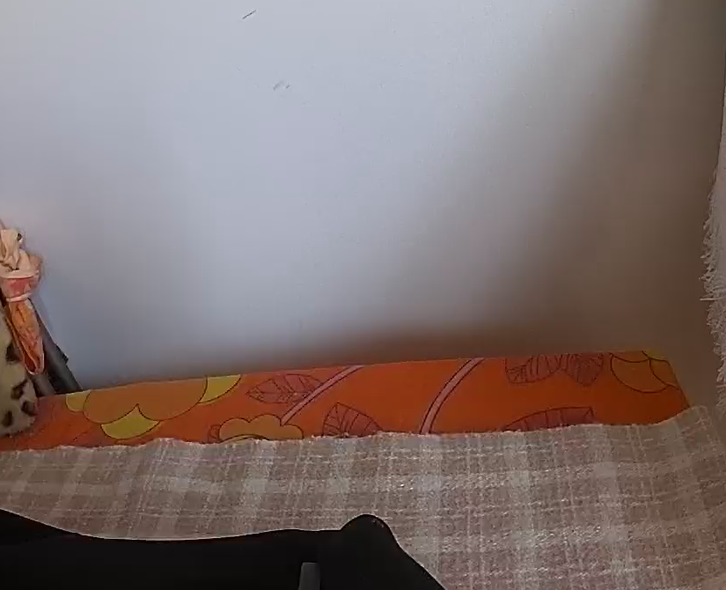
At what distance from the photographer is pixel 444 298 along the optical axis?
1.383 ft

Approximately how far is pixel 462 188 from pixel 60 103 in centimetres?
30.0

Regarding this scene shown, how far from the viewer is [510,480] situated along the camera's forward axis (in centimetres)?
26.5

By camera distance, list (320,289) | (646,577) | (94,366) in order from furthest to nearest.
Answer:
(94,366) > (320,289) > (646,577)

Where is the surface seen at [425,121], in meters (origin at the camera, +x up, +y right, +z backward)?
(0.118, 0.042, -0.352)

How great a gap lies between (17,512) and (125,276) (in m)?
0.212

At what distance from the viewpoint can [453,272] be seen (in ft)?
1.341

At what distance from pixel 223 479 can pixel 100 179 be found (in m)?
0.252

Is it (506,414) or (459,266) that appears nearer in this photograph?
(506,414)

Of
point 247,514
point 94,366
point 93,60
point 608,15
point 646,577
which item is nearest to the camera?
point 646,577

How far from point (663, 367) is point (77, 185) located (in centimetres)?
45.1

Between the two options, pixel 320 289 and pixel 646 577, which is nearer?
pixel 646 577

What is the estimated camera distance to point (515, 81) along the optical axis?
32.9 centimetres

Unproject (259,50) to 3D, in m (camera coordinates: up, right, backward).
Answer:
(0.166, -0.064, -0.332)

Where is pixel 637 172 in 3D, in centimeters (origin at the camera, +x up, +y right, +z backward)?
(9.8, 19.3, -34.8)

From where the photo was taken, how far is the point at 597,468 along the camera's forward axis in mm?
260

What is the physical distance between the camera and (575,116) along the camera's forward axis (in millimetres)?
336

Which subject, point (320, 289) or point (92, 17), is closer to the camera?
point (92, 17)

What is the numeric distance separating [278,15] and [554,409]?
302 mm

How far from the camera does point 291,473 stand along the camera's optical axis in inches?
11.40

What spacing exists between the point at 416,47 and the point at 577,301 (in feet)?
0.738

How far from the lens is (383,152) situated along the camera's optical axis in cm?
36.6

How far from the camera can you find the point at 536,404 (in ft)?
1.046
